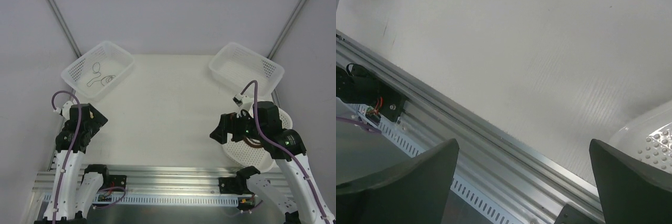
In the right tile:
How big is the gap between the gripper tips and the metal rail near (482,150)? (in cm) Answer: About 32.0 cm.
